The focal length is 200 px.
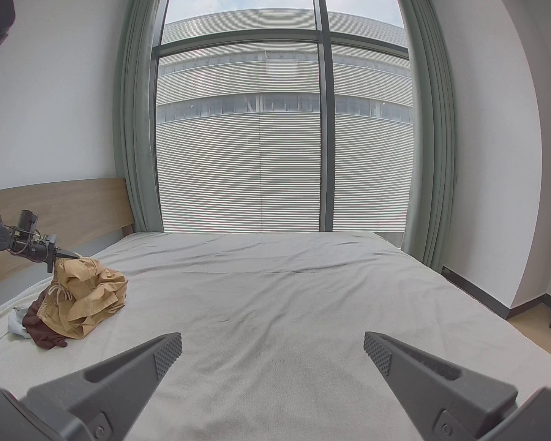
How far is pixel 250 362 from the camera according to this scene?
14.39 inches

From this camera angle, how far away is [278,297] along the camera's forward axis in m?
0.62

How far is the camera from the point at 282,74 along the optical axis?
1.42m

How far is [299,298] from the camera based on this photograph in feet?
2.03

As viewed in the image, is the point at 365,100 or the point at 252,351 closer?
the point at 252,351

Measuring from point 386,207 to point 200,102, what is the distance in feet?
5.77

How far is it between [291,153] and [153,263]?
1246mm

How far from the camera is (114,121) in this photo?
4.130ft

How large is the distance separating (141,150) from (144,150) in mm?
18

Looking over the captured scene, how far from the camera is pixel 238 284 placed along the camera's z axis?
28.12 inches

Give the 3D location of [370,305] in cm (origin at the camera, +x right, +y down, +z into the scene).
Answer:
(30.7, 26.8, 55.5)

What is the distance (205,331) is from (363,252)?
0.89 meters

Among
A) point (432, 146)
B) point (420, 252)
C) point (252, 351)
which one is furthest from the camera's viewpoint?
point (420, 252)

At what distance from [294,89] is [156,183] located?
4.443 feet

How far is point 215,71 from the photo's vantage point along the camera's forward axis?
4.581 ft

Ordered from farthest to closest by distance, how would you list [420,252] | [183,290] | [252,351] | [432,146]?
1. [420,252]
2. [432,146]
3. [183,290]
4. [252,351]

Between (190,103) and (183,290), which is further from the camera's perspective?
(190,103)

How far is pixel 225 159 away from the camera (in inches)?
60.15

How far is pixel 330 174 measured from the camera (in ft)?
4.71

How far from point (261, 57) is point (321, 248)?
1.60m

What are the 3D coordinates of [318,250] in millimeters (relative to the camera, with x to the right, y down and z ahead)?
(240, 166, 1081)

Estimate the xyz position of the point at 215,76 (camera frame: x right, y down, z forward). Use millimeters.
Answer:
(-495, -1209, 1403)
